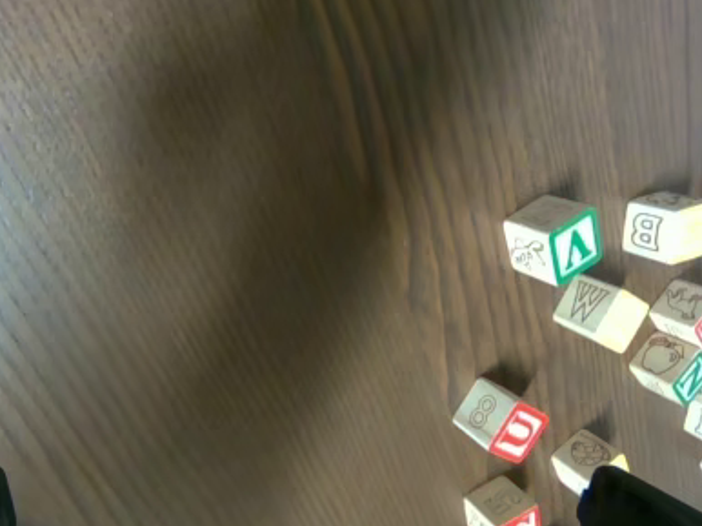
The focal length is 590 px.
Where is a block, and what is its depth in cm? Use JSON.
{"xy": [551, 228], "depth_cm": 27.5}
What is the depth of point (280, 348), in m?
0.270
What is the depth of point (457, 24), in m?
0.252
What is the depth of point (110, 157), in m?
0.214
